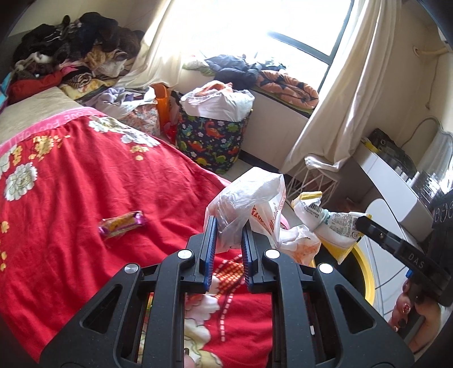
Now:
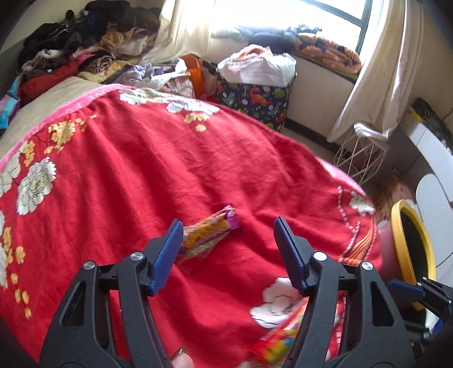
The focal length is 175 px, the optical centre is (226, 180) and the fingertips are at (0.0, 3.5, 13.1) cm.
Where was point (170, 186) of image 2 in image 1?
[108, 195]
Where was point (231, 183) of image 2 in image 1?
[149, 198]
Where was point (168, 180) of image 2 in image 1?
[108, 191]
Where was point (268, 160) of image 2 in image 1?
[181, 185]
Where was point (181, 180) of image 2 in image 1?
[117, 192]
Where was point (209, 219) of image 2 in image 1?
[124, 215]
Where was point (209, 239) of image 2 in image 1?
[122, 227]
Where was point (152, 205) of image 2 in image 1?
[96, 206]
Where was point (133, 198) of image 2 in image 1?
[86, 199]
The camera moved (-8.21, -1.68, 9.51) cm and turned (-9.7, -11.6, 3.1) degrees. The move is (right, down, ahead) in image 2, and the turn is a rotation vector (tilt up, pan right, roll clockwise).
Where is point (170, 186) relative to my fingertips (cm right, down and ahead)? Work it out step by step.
Match in image 1: (108, 195)
Lens distortion: too large to triangulate
Estimated depth: about 18.8 cm
Right of the camera: about -6.3 cm
Down from the camera: about 0.7 cm
Offset = (right, down, depth) - fingertips = (-6.3, 0.7, 18.8) - (0.0, 3.5, 13.1) = (-6.3, -2.8, 5.7) cm
Would closing now pinch that exact spot? no
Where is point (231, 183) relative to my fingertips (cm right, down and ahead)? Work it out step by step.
Match in image 1: (149, 198)
Lens distortion: too large to triangulate
Estimated depth: about 21.5 cm
Right of the camera = (x - centre x) * depth / focal length = (231 - 226) * 21.5 / 175 = 0.6 cm
Down from the camera = (y - centre y) * depth / focal length = (183 - 180) * 21.5 / 175 = 0.4 cm
Offset = (right, down, depth) - fingertips = (0.6, 0.4, 21.5) - (0.0, 3.5, 13.1) = (0.6, -3.1, 8.4) cm
Would closing now pinch that exact spot? no
